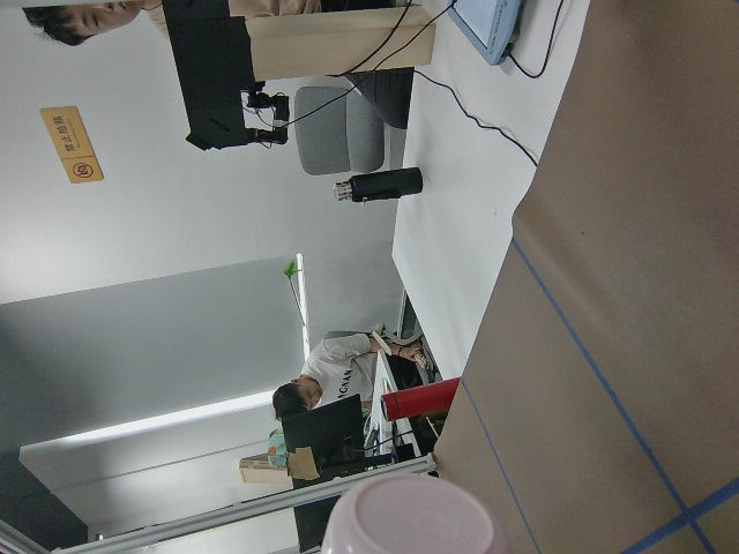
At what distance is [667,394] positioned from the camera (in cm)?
52.6

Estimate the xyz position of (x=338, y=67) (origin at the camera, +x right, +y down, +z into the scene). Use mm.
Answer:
(-69, -451, 1157)

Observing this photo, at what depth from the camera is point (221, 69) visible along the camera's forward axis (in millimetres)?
1088

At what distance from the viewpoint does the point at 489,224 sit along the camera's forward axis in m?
1.071

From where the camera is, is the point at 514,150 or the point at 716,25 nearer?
the point at 716,25

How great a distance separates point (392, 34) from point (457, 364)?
800 millimetres

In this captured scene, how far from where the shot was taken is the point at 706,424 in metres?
0.486

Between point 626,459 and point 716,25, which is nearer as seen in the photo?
point 716,25

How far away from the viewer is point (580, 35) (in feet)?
2.341

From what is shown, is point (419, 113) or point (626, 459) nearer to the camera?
point (626, 459)

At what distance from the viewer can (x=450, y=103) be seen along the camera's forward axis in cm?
114.0

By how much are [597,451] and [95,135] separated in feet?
8.360

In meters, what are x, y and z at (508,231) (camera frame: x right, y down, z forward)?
(0.257, -0.082, 0.996)

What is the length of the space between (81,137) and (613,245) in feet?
8.389

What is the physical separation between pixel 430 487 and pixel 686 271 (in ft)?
1.315

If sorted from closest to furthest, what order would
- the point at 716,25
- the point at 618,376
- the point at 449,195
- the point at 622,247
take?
the point at 716,25, the point at 622,247, the point at 618,376, the point at 449,195

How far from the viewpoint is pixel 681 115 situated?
45.2 cm

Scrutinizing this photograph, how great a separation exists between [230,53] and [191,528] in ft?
3.412

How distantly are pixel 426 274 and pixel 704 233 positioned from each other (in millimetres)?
1049

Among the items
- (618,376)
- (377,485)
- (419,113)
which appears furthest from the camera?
(419,113)

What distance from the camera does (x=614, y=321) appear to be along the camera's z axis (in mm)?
586

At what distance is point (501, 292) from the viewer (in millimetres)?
837

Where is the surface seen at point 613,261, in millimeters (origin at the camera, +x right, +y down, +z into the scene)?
(259, -15, 570)
